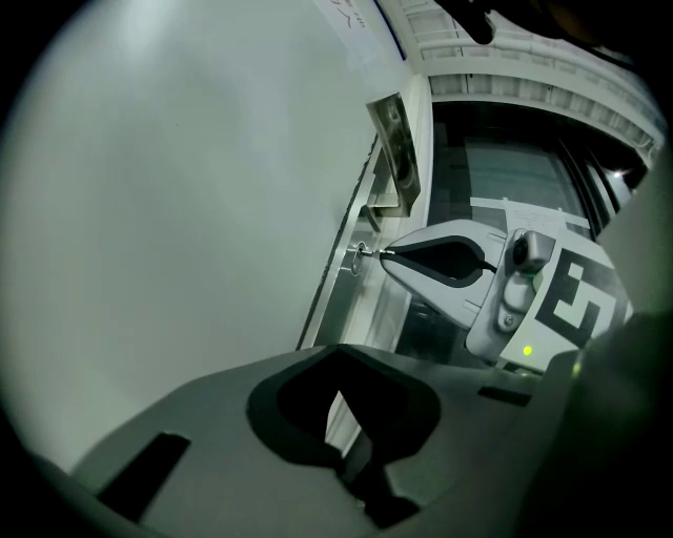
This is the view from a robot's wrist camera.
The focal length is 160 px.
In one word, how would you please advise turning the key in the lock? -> Gently
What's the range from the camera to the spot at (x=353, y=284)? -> Approximately 0.187 m.
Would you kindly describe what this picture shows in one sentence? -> A wrist-camera view shows a pale door with a metal handle, while a second gripper with a black-and-white marker on it reaches towards the lock with a key.
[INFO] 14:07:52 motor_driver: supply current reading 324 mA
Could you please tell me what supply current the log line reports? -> The log line reports a supply current of 324 mA.
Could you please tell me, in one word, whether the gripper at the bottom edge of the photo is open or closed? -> Open
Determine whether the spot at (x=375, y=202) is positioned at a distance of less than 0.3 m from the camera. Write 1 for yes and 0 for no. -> 1
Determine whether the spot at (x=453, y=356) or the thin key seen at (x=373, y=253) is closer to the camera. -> the thin key seen at (x=373, y=253)
